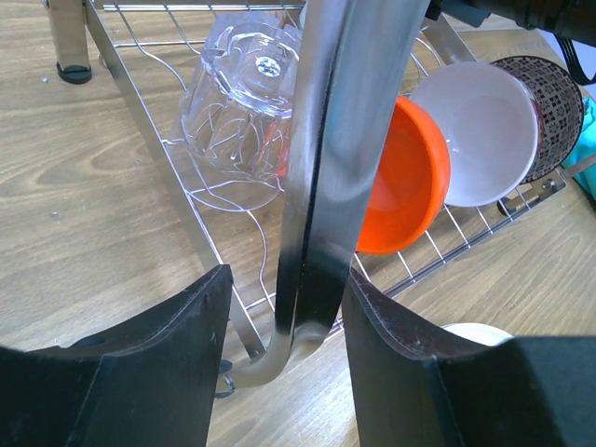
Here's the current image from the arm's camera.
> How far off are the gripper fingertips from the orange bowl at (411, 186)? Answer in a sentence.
The orange bowl at (411, 186) sits 13.1cm from the gripper's fingertips.
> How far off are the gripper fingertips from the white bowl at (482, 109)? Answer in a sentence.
The white bowl at (482, 109) sits 23.3cm from the gripper's fingertips.
